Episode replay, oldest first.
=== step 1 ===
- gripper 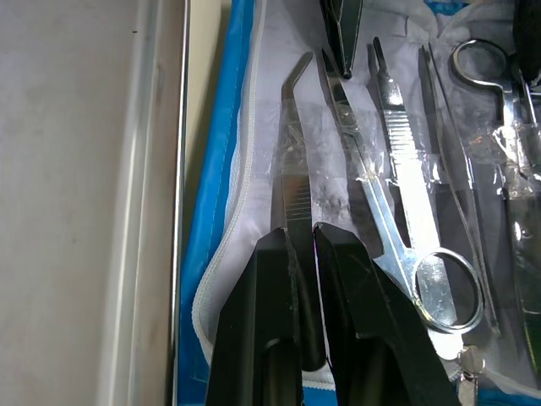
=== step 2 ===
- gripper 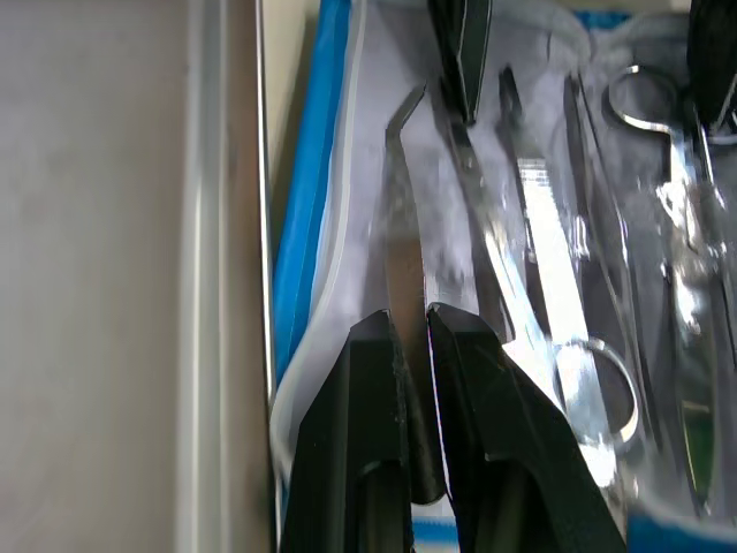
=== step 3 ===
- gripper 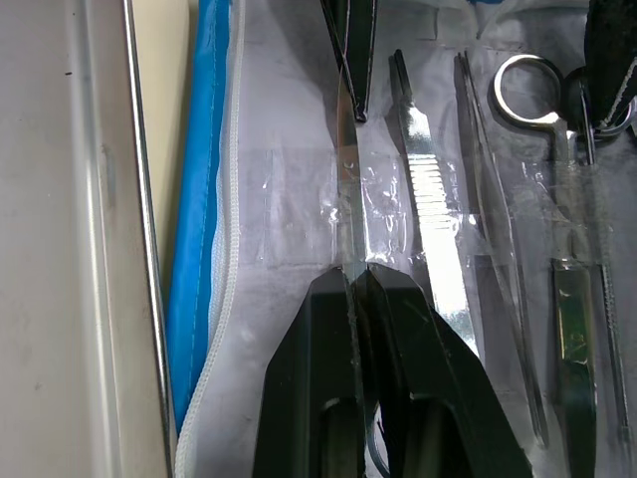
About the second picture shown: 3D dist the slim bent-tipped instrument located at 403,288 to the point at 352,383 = 0.04m
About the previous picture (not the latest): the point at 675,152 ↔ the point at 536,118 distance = 0.05m
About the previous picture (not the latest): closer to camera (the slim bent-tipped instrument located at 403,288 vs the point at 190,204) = the slim bent-tipped instrument located at 403,288
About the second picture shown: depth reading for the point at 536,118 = 0.14m
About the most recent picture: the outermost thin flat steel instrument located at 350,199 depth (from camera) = 0.11m
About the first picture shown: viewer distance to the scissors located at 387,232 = 0.11m
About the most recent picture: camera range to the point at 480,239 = 0.10m
